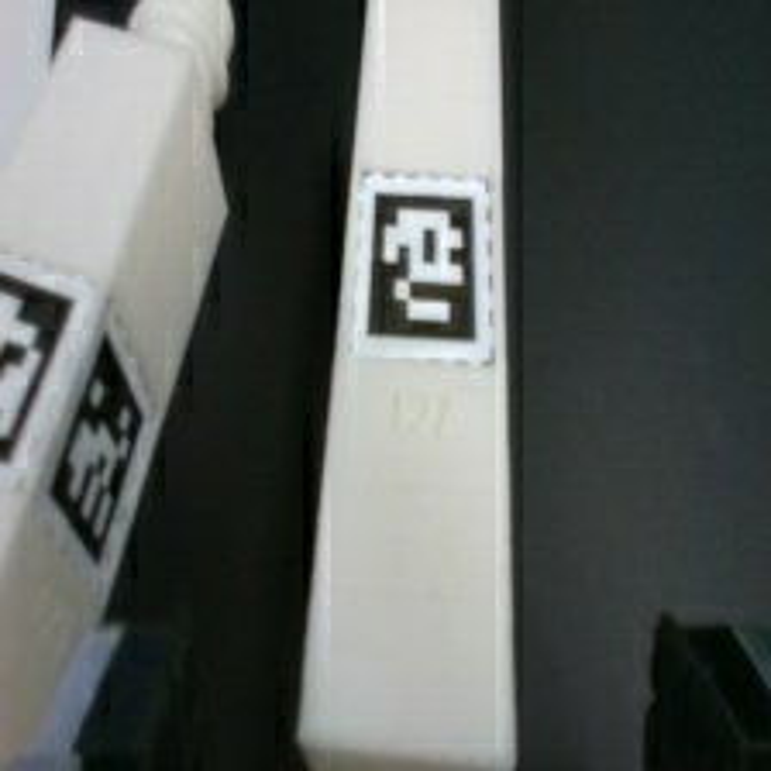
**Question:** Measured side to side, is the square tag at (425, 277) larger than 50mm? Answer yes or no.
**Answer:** no

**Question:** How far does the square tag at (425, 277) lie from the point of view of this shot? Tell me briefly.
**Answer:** From the lens, the square tag at (425, 277) is about 0.104m away.

